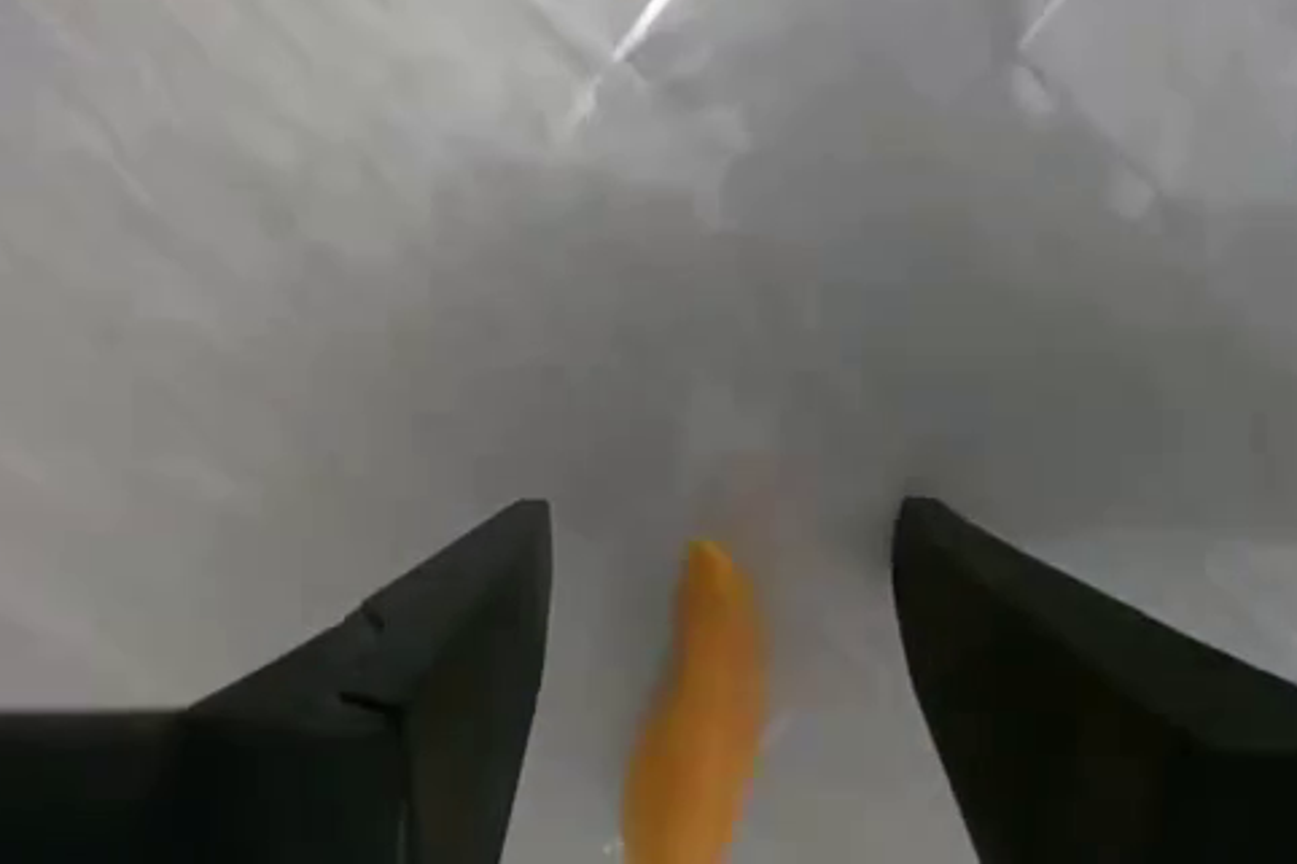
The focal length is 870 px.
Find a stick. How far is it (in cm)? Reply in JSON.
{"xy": [700, 698], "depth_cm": 11.2}
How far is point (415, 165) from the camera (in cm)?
9.4
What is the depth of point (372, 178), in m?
0.096
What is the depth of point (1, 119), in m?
0.102
